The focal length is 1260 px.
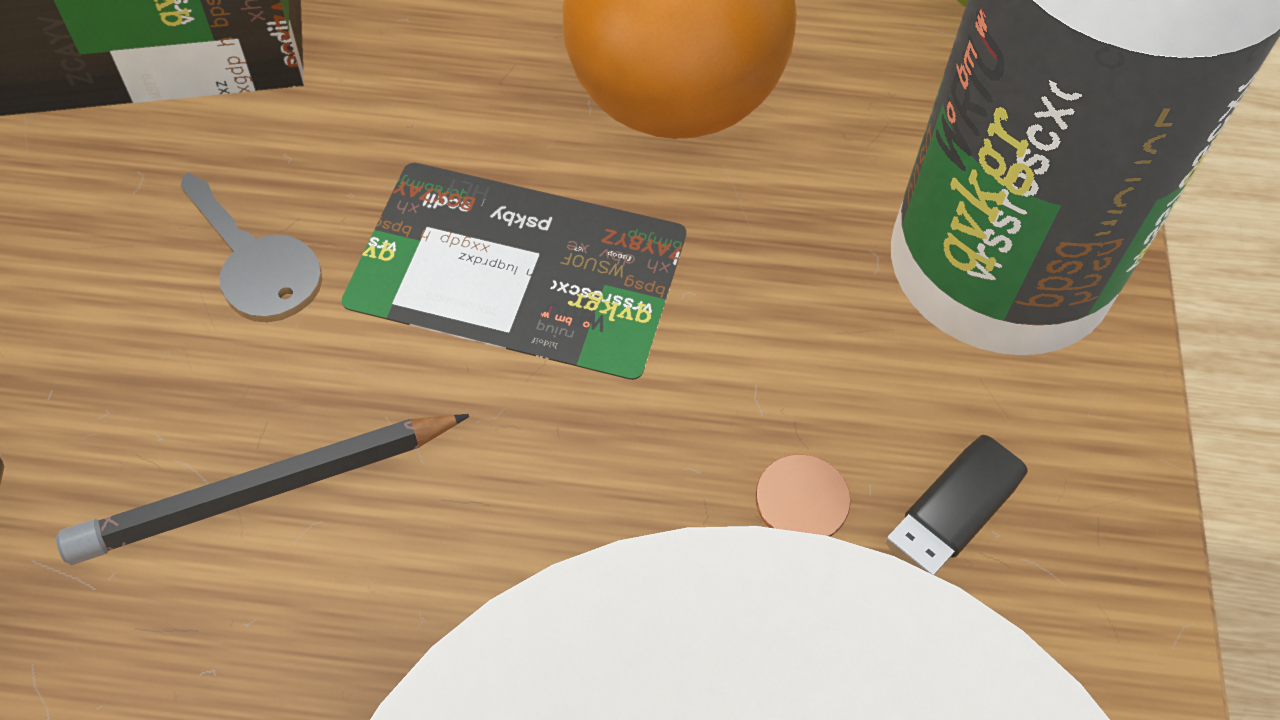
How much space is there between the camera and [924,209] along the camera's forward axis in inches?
12.92

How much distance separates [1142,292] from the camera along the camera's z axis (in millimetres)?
357

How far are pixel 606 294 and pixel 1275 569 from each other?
1.05m

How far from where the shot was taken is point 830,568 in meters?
0.29

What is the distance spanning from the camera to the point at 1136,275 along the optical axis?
1.181ft

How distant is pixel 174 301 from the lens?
346 mm

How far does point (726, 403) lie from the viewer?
334 mm

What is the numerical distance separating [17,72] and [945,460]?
28.4 centimetres

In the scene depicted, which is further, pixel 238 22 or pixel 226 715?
pixel 238 22

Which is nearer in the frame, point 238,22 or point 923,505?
point 923,505

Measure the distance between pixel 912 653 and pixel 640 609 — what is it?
6.2cm

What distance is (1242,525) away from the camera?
1.21 meters

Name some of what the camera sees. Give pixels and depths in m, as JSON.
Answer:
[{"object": "coin", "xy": [803, 496], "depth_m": 0.319}, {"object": "pencil", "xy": [247, 488], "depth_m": 0.308}]

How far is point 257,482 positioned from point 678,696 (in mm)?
115

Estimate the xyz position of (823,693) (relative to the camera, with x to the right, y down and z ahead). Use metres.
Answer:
(0.042, 0.076, 0.287)

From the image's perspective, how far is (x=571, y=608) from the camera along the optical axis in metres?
0.28

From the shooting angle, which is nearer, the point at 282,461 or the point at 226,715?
the point at 226,715

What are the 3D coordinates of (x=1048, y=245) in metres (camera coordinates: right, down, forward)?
(0.098, -0.028, 0.303)
